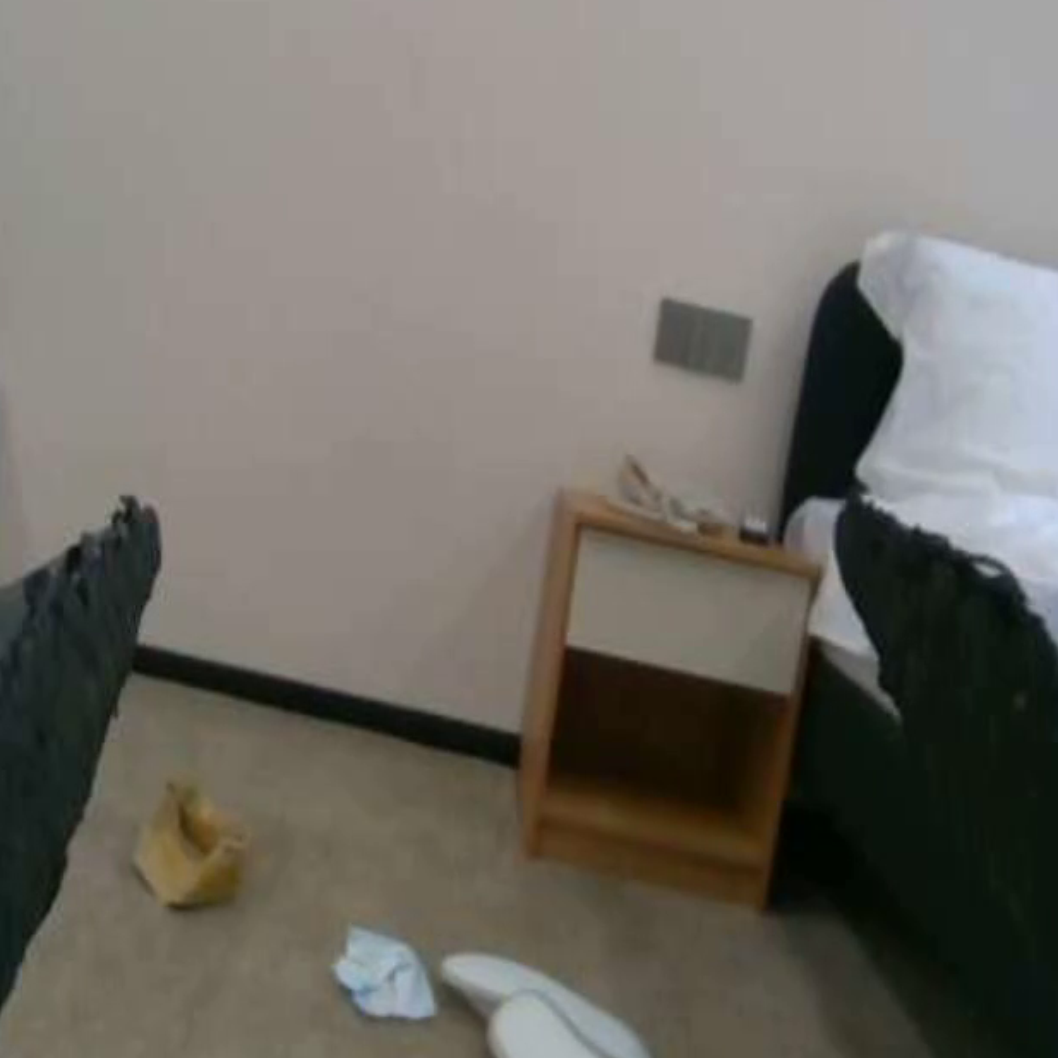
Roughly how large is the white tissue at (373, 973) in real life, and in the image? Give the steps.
Physical size ≈ 12.0 cm
Edges: (338, 959), (432, 997)
Size in the image = sqrt((432 - 338)^2 + (997 - 959)^2) = 101 px
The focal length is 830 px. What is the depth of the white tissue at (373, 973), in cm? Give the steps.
Depth = focal length * physical size / size in the image = 830 * 12.0 / 101 = 98.6 cm
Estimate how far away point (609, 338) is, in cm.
156.4
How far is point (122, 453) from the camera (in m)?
1.614
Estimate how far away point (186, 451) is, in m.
1.610
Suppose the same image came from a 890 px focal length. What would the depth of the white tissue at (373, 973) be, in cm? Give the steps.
Depth = focal length * physical size / size in the image = 890 * 12.0 / 101 = 105.7 cm
